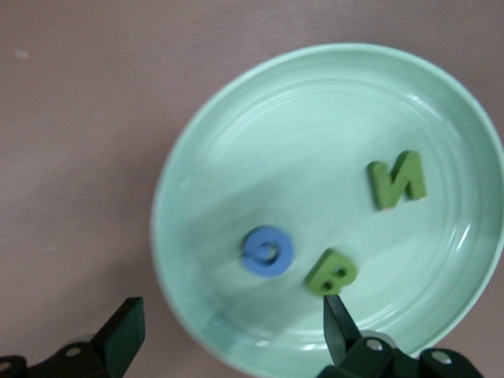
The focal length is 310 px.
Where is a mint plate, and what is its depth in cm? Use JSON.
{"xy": [330, 205], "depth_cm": 18.5}
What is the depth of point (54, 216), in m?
0.178
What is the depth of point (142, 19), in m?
0.156
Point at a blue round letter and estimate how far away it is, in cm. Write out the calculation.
Pixel: (268, 252)
Opposite edges: (241, 252), (294, 252)
Span in pixels = 294 - 241 = 53 px
Real span ≈ 3.2 cm
Distance from the camera = focal length × real span / span in pixels = 310 × 3.2 / 53 = 18.7 cm
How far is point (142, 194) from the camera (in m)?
0.179
